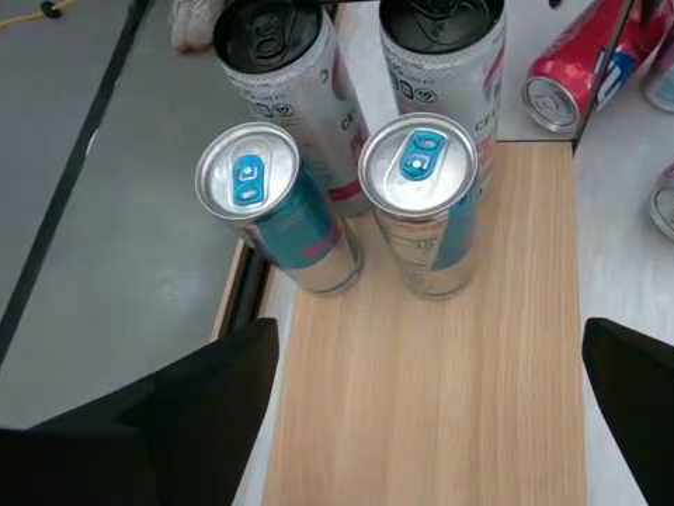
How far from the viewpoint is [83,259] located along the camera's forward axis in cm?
155.7

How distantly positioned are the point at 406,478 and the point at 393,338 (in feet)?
0.280

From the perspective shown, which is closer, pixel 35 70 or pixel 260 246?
pixel 260 246

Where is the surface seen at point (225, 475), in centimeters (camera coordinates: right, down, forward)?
(-2.0, 4.0, 8.3)

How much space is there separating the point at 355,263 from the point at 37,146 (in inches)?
74.86

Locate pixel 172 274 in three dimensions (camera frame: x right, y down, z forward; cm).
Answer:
(-50.0, 6.7, 144.8)

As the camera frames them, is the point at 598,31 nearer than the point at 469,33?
No

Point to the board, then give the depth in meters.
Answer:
(431, 408), 0.277 meters

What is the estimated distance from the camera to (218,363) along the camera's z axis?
0.082 m

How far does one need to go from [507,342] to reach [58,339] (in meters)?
1.539

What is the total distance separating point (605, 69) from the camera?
0.245m

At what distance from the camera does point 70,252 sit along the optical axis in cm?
157.9

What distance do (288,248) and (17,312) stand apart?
1.649 meters

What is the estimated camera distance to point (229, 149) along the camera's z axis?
8.67 inches

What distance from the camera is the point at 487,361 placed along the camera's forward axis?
278mm

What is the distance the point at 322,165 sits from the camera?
27.0 centimetres

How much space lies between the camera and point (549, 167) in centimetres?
31.3

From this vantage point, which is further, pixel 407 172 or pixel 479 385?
pixel 479 385
